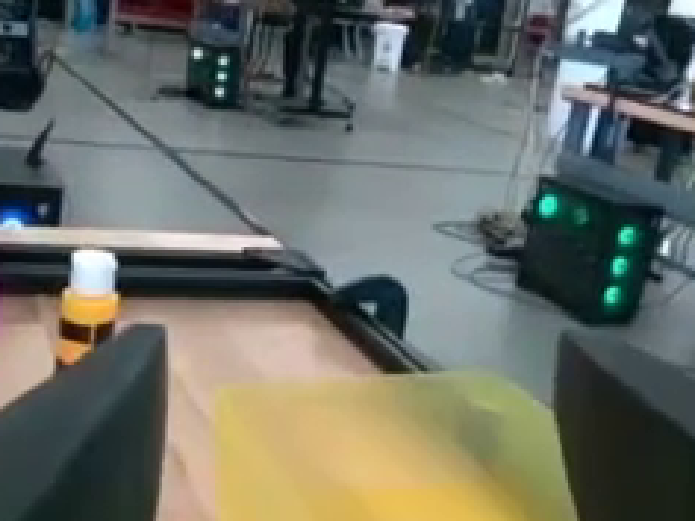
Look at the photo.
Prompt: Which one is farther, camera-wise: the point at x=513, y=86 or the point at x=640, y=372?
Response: Farther: the point at x=513, y=86

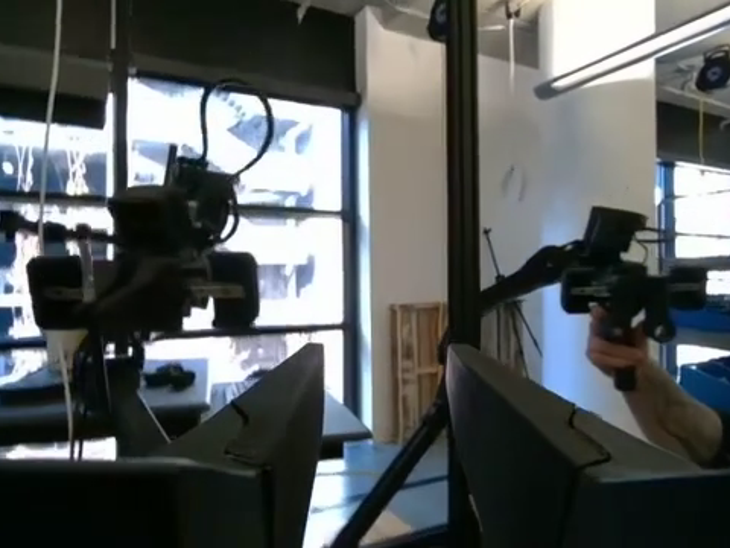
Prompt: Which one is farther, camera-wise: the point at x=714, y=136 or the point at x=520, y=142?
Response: Farther: the point at x=714, y=136

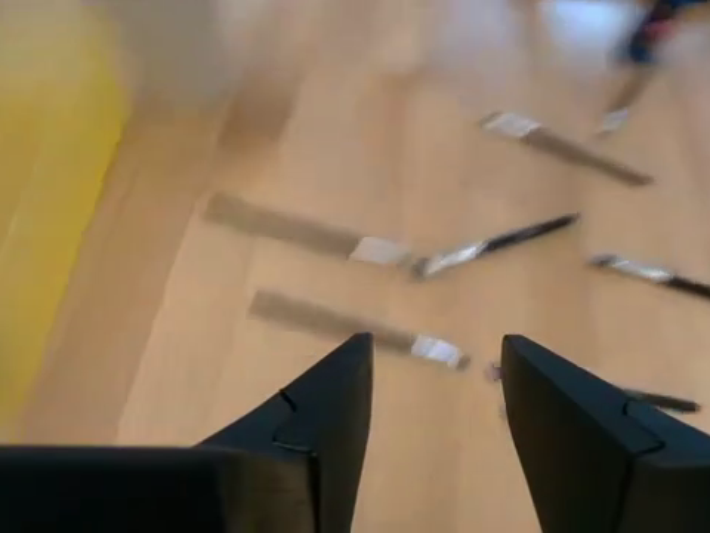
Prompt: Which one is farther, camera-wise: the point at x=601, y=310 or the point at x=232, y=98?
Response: Farther: the point at x=232, y=98

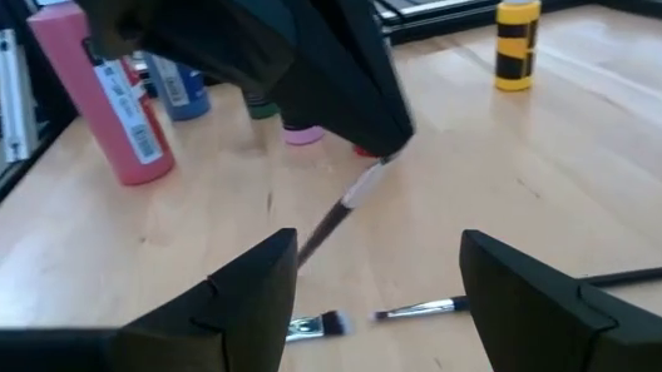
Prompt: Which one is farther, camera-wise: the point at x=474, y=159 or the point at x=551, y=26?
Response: Farther: the point at x=551, y=26

